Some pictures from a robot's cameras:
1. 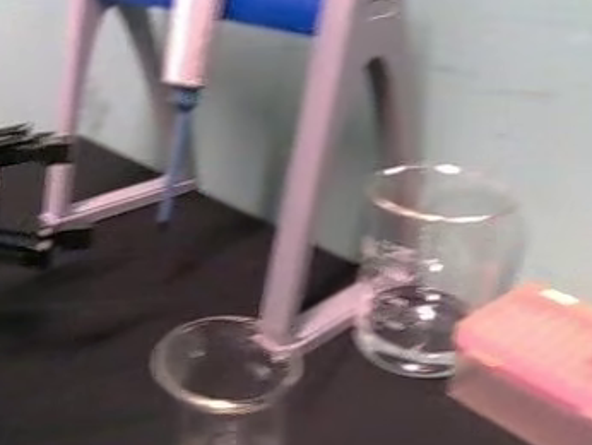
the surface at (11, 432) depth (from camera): 373 mm
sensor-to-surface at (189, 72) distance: 452 mm
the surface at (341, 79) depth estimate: 399 mm
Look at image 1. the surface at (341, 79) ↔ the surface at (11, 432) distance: 280 mm
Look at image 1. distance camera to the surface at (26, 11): 892 mm
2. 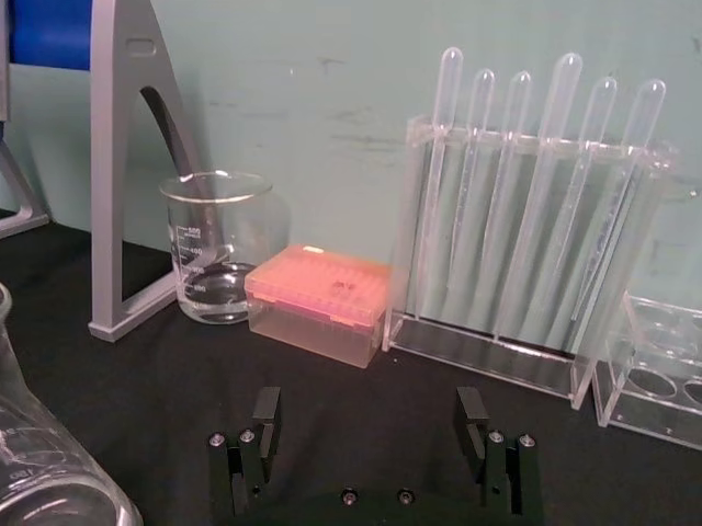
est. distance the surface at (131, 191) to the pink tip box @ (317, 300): 306 mm
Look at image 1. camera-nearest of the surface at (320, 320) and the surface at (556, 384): the surface at (556, 384)
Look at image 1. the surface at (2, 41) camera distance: 975 mm
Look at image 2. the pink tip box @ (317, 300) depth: 342 mm
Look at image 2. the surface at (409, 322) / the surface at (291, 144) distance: 199 mm
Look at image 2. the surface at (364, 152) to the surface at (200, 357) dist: 221 mm
